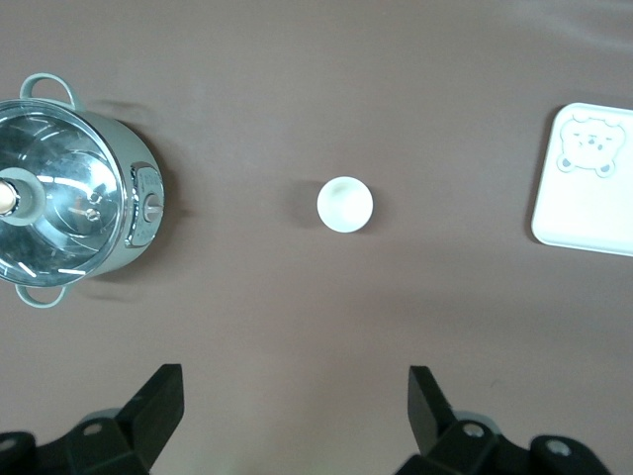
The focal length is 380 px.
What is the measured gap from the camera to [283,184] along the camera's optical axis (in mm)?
618

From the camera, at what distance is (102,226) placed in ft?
1.81

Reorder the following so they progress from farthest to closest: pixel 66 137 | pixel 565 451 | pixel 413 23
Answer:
1. pixel 413 23
2. pixel 66 137
3. pixel 565 451

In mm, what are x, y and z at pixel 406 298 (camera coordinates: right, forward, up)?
(145, 638, -94)

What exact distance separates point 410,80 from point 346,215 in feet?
0.79

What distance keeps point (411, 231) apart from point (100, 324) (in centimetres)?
55.2

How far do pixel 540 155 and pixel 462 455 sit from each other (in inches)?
24.65

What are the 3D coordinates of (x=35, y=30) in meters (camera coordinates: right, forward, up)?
(-0.442, 0.593, 0.329)

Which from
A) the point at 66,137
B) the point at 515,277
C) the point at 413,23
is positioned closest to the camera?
the point at 66,137

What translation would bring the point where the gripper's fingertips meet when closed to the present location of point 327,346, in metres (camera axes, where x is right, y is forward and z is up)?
(0.024, 0.488, -0.116)

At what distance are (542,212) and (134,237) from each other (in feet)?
2.03

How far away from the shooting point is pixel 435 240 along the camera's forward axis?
0.62m

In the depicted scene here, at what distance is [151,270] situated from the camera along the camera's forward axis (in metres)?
0.64

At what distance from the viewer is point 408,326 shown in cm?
64.5

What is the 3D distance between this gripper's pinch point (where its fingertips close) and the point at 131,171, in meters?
0.45

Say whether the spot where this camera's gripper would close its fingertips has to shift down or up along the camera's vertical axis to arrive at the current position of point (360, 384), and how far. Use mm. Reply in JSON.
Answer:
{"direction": "down", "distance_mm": 184}

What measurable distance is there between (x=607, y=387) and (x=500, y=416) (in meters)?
0.19

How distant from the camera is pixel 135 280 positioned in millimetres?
643

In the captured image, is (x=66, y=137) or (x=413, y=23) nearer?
(x=66, y=137)

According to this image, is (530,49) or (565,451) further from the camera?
(530,49)

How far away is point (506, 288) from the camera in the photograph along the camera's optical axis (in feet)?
2.08

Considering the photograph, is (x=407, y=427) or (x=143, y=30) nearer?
(x=143, y=30)

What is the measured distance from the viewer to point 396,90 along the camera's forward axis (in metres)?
0.59

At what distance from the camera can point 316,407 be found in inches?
26.28

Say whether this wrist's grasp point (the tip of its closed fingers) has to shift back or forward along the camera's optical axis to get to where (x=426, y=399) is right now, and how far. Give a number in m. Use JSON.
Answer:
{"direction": "back", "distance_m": 0.040}

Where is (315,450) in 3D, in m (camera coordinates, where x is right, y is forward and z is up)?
(-0.008, 0.678, -0.372)

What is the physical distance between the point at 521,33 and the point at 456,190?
25.5cm
